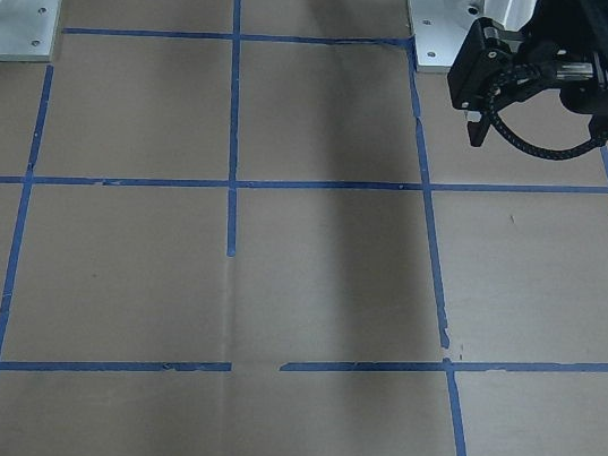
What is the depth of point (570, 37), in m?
0.46
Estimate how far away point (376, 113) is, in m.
1.04
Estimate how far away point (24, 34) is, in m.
1.06
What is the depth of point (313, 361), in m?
0.86
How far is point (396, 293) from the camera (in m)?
0.91
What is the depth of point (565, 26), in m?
0.46
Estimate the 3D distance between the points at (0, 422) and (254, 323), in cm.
28.3
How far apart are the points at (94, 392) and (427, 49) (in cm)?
63.5
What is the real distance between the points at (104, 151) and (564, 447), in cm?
63.7
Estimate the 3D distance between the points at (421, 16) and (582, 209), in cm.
35.6
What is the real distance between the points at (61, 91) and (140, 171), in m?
0.17
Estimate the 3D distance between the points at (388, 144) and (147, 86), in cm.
32.5
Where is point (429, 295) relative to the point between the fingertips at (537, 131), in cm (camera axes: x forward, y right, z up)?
32.9, -2.2, -14.0
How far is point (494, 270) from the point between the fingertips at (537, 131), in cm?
37.4
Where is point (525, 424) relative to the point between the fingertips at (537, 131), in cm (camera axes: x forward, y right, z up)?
25.7, 6.8, -27.3
